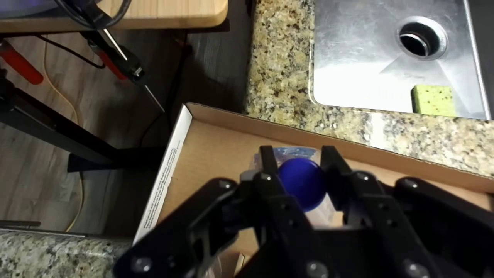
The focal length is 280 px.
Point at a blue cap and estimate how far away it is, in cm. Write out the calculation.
Location: (302, 178)
Edges: (286, 160), (322, 200)
Span in pixels = √((322 - 286)² + (200 - 160)²) = 54 px
Real span ≈ 3.0 cm
Distance from the camera = focal length · real span / span in pixels = 280 · 3.0 / 54 = 15.6 cm
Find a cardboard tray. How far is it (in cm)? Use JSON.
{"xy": [217, 139], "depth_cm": 36.1}
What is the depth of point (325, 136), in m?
0.34
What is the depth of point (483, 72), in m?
0.59
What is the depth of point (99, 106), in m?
1.27
